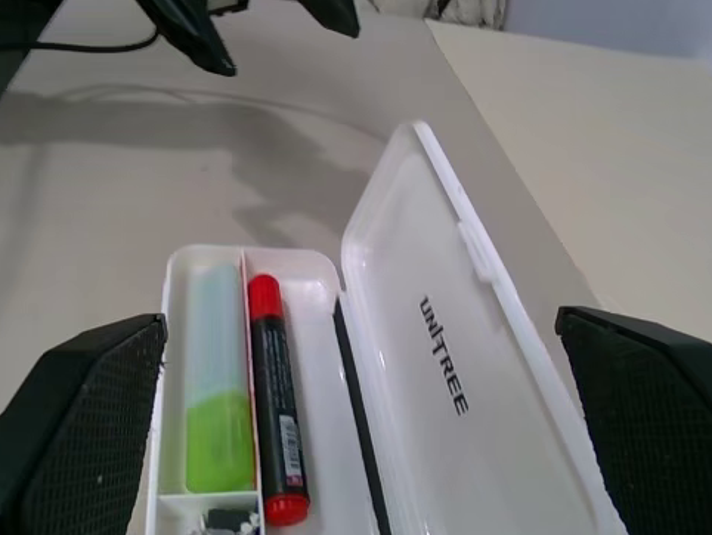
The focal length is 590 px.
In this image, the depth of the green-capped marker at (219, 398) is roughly 0.222 m.
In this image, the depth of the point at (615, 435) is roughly 0.085 m.
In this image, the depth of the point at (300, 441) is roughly 0.221 m.
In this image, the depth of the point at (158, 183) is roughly 0.347 m.
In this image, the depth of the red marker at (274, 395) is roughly 0.229 m.
